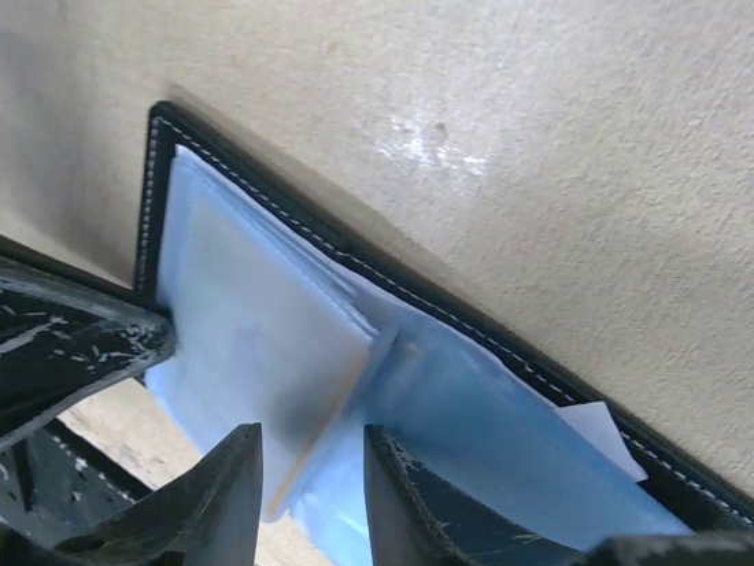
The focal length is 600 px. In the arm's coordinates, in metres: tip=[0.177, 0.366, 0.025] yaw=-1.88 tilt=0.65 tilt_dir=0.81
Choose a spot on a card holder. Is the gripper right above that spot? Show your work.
Card holder: pixel (329, 346)
Spot straight below the gripper: (317, 436)
Gap right in the picture ~ 0.004 m
Gap up in the picture ~ 0.027 m
Picture right, in the arm's axes = (cos(yaw), sin(yaw)) = (cos(-1.88), sin(-1.88)) = (-0.304, -0.953)
Picture up, in the arm's axes = (-sin(yaw), cos(yaw)) = (0.953, -0.304)
Move = gap right * picture right + gap up * picture up = 0.004 * (-0.304, -0.953) + 0.027 * (0.953, -0.304) = (0.025, -0.012) m
New position = tip + move = (0.177, 0.366) + (0.025, -0.012) = (0.202, 0.354) m
Distance to move = sqrt(0.025**2 + (-0.012)**2) = 0.028 m
Lined up (within 0.02 m)? 0.028 >= 0.02, so no
